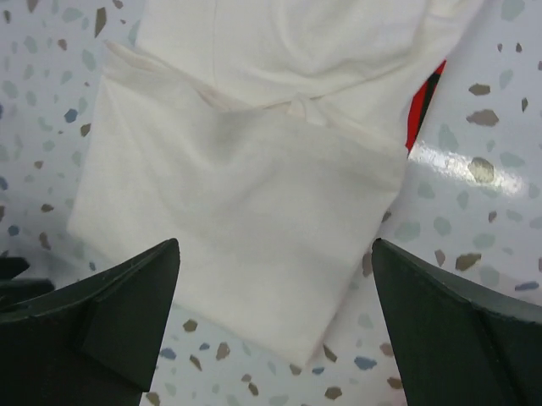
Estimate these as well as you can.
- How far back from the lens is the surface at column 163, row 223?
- About 0.284 m.
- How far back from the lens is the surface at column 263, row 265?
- About 0.289 m.
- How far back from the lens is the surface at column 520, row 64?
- About 0.231 m.
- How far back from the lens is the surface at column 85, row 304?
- About 0.078 m.
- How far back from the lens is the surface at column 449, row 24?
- About 0.221 m.
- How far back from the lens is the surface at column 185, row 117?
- About 0.291 m.
